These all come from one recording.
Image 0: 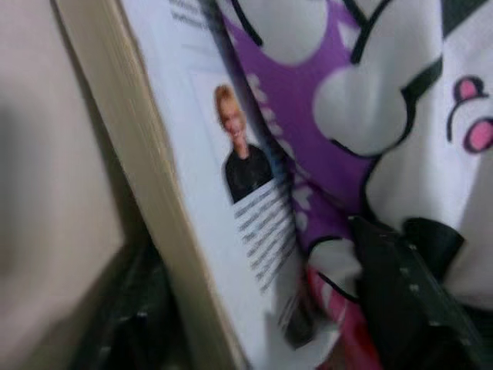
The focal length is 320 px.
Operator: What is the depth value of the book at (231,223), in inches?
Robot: 3.3
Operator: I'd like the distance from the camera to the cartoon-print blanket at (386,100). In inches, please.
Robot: 3.3
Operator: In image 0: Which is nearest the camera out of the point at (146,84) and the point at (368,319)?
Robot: point at (146,84)
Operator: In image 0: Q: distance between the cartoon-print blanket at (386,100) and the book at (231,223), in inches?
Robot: 2.1
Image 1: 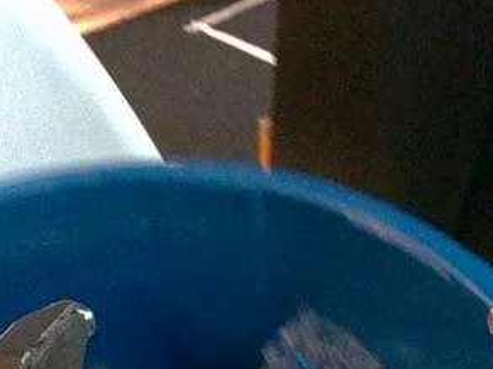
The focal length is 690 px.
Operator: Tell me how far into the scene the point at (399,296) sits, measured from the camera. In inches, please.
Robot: 9.8
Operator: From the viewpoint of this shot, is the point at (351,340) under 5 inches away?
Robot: No
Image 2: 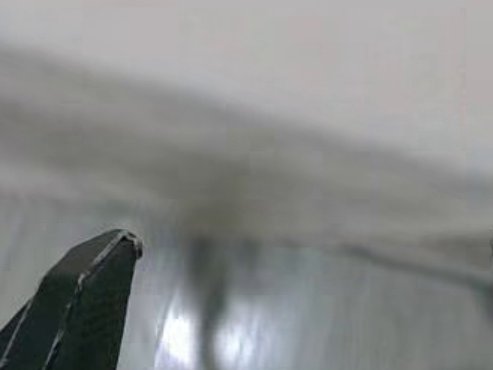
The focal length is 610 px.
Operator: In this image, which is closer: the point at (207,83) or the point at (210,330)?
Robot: point at (207,83)
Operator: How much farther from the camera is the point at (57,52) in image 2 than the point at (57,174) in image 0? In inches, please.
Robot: 7.8
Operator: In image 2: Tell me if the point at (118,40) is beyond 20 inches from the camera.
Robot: No
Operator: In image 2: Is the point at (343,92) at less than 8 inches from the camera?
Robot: No
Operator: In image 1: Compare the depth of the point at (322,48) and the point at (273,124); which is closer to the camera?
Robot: point at (322,48)
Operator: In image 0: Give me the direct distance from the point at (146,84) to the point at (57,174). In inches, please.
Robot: 1.2
